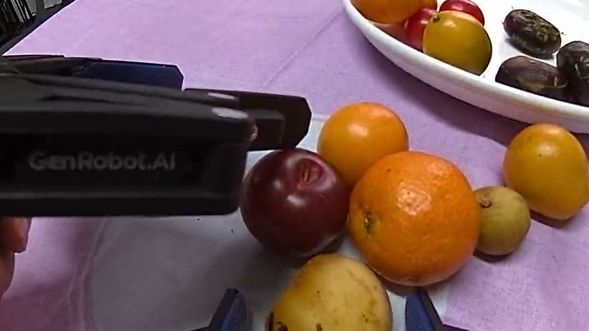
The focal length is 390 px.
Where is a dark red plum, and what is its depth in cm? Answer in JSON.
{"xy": [294, 198], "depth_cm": 12.6}
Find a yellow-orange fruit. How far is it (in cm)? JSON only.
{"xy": [546, 169], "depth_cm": 13.4}
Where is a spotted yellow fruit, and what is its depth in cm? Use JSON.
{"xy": [330, 320], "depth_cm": 10.0}
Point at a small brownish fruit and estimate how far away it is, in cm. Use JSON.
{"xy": [503, 220], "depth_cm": 12.5}
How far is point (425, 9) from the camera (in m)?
0.208
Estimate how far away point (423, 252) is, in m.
0.109
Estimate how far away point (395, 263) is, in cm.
11.3
